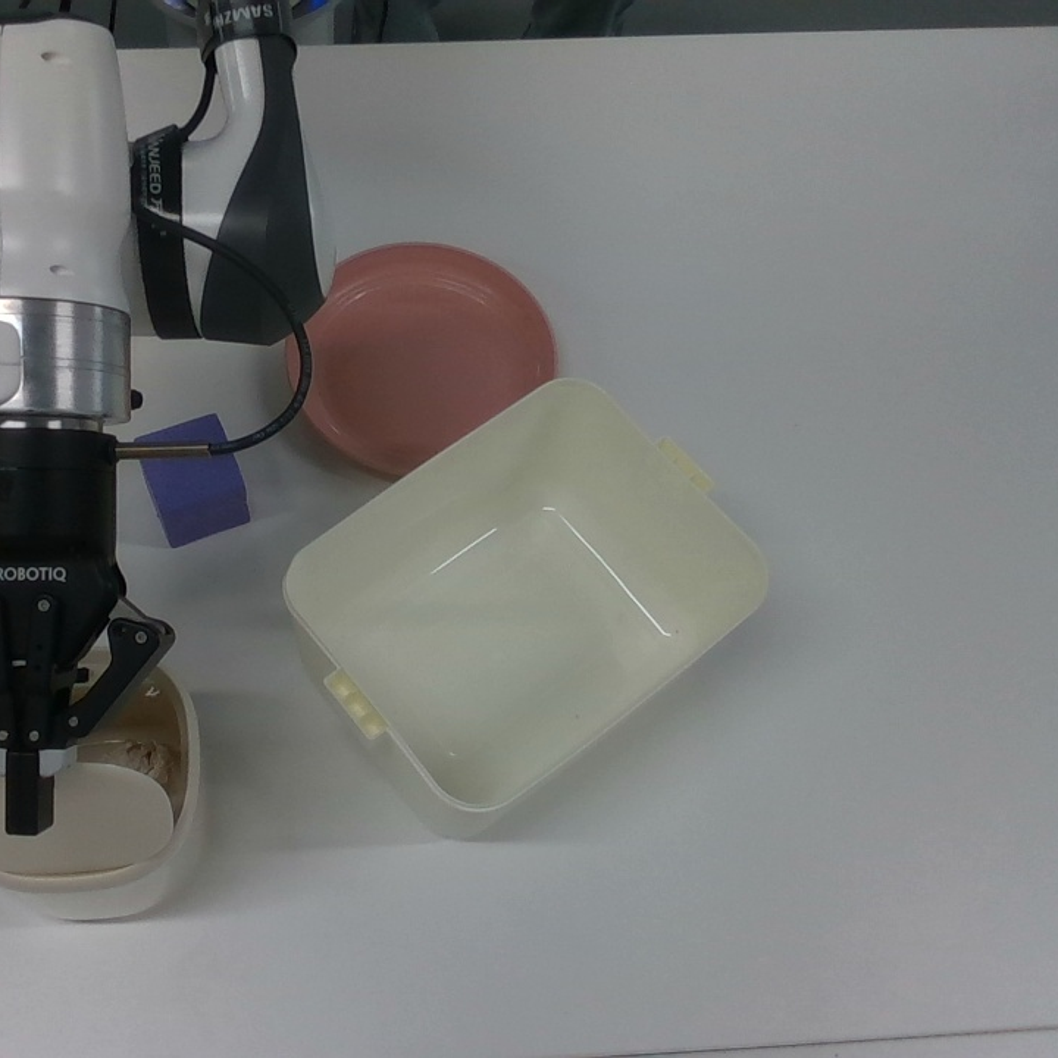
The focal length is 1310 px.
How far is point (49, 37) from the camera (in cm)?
55.1
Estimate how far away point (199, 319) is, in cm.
65.3
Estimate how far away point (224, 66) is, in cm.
64.1
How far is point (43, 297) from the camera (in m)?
0.543
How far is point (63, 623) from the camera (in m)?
0.568
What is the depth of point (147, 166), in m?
0.632
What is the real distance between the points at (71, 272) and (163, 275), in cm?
8.7
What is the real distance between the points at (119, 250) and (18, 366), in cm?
7.9
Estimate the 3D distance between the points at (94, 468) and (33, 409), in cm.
3.6
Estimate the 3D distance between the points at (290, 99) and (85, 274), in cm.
16.2
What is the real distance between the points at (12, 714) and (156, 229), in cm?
23.6
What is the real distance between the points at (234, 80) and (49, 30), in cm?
11.1
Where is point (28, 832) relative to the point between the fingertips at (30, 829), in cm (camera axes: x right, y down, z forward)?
0.2, -0.1, -1.1
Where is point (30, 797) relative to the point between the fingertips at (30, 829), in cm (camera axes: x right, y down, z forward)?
0.3, -1.7, -1.1
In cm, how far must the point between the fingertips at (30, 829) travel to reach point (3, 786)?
2.3
